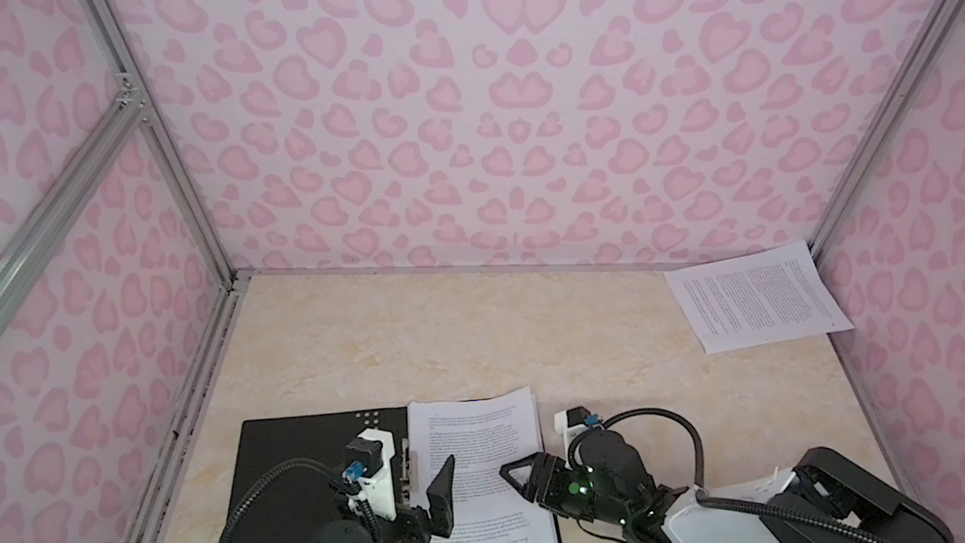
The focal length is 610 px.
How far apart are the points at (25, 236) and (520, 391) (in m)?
0.706
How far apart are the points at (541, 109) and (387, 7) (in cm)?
28.4
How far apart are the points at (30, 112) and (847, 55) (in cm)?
114.9
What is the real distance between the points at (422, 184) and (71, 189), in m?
0.541
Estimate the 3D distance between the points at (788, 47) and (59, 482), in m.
1.215
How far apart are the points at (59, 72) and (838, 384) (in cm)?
128.6
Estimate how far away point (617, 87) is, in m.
0.987
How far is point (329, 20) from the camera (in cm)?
90.2
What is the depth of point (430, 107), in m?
1.008
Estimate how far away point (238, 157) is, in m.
1.069
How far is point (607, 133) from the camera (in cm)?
104.5
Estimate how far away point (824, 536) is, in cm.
48.2
